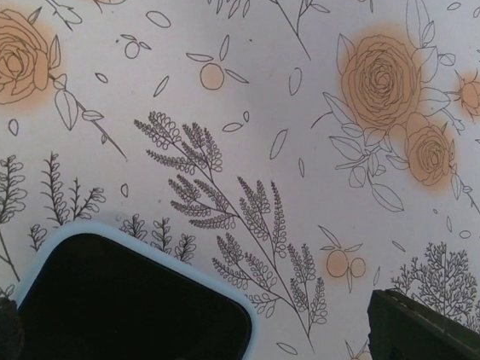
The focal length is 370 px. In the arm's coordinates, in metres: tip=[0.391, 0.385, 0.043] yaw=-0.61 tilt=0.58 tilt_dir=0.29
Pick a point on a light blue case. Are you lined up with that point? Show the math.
Light blue case: pixel (83, 227)
Where the gripper would land: (167, 289)
Error right in the image ~ -0.026 m
Error up in the image ~ 0.021 m
Image right, in the arm's axes = (cos(yaw), sin(yaw)) = (cos(-0.61), sin(-0.61)) = (0.820, -0.573)
Image up, in the arm's axes = (-sin(yaw), cos(yaw)) = (0.573, 0.820)
Move = error right * image right + error up * image up = -0.026 * (0.820, -0.573) + 0.021 * (0.573, 0.820) = (-0.009, 0.032) m
Goal = tip + move = (0.391, 0.385) + (-0.009, 0.032) = (0.382, 0.417) m
Distance to move = sqrt((-0.009)**2 + 0.032**2) = 0.033 m
Lined up (within 0.02 m)? 0.033 >= 0.02, so no
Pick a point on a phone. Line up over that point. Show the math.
Phone: pixel (136, 323)
Where the gripper would land: (167, 289)
Error right in the image ~ -0.010 m
Error up in the image ~ -0.010 m
Image right, in the arm's axes = (cos(yaw), sin(yaw)) = (cos(-0.61), sin(-0.61)) = (0.820, -0.573)
Image up, in the arm's axes = (-sin(yaw), cos(yaw)) = (0.573, 0.820)
Move = error right * image right + error up * image up = -0.010 * (0.820, -0.573) + (-0.010) * (0.573, 0.820) = (-0.014, -0.002) m
Goal = tip + move = (0.391, 0.385) + (-0.014, -0.002) = (0.377, 0.383) m
Distance to move = sqrt((-0.014)**2 + (-0.002)**2) = 0.014 m
Lined up before the move (within 0.02 m)? 0.014 < 0.02, so yes
